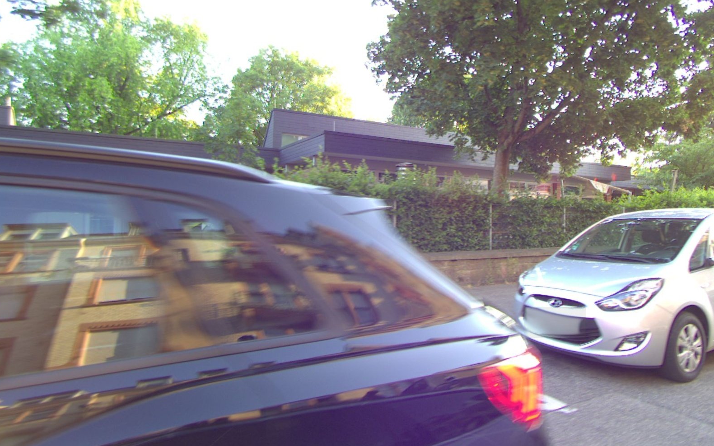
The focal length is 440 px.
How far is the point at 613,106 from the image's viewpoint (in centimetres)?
1146

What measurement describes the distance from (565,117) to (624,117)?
82.4 inches

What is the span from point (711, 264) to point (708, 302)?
416 millimetres

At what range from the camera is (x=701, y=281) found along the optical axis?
4090 mm

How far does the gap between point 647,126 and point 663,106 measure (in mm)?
774

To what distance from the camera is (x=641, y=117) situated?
35.8ft

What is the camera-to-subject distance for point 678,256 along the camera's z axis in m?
4.12

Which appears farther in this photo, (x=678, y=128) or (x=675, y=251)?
(x=678, y=128)

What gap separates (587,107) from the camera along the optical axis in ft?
34.4

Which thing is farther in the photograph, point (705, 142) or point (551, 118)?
point (705, 142)

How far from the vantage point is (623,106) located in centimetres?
1152

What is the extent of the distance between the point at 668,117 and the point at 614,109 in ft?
4.08

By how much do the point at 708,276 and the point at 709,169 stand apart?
820 inches

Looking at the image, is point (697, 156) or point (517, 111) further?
point (697, 156)

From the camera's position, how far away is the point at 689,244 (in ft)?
13.9

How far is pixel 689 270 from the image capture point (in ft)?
13.4

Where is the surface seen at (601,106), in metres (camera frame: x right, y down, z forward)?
(6.12, -2.67, 9.99)

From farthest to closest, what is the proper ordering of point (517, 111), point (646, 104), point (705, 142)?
1. point (705, 142)
2. point (646, 104)
3. point (517, 111)

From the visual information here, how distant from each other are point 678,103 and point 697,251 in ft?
34.9

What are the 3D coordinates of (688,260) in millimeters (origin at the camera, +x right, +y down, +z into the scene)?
(3557, 372, 4317)

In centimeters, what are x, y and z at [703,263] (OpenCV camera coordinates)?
(367, 39, 425)

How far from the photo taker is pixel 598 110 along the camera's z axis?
395 inches

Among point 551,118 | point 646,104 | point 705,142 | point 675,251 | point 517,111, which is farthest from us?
point 705,142
